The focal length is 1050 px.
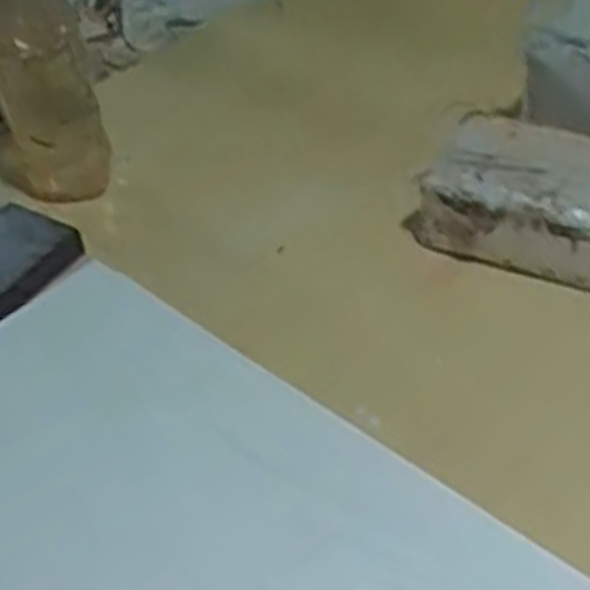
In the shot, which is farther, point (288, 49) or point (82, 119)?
point (288, 49)

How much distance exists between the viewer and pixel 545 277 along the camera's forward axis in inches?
28.80

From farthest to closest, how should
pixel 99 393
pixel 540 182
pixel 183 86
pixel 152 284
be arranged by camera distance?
pixel 183 86
pixel 540 182
pixel 152 284
pixel 99 393

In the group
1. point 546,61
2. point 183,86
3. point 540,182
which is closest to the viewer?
point 540,182

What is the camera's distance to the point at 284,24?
0.964 m

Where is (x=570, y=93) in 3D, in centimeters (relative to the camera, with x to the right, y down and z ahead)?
(20.6, -15.1, 77.9)

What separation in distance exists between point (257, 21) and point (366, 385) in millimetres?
448

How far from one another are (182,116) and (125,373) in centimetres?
35.9

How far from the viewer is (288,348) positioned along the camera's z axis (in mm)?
633

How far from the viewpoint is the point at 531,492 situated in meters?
0.581

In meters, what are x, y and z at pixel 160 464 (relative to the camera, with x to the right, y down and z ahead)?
(-0.072, 0.091, 0.572)

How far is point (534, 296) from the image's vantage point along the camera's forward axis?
73.0cm

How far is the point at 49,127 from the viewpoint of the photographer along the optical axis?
75.8 centimetres

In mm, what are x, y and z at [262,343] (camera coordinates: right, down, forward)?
(-19, 29, 626)

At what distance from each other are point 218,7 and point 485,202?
0.435m

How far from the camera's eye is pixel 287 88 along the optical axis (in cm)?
91.5

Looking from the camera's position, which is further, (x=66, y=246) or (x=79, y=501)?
(x=66, y=246)

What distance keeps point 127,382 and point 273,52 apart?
1.559 feet

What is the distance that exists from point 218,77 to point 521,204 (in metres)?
0.333

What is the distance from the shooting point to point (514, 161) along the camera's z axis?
2.391 feet

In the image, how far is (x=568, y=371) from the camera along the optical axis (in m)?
0.675
